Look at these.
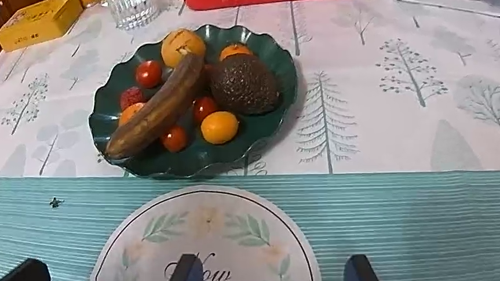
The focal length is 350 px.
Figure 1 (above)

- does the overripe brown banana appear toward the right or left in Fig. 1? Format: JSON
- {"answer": "left"}
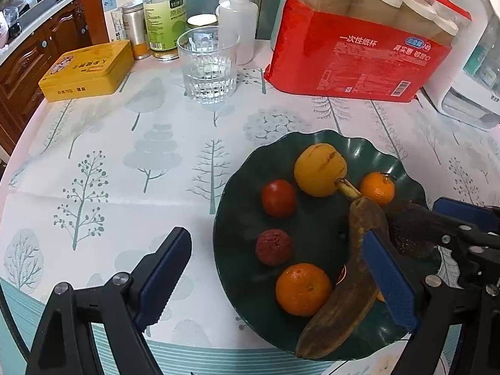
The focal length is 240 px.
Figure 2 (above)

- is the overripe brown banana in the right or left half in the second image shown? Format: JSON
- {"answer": "right"}
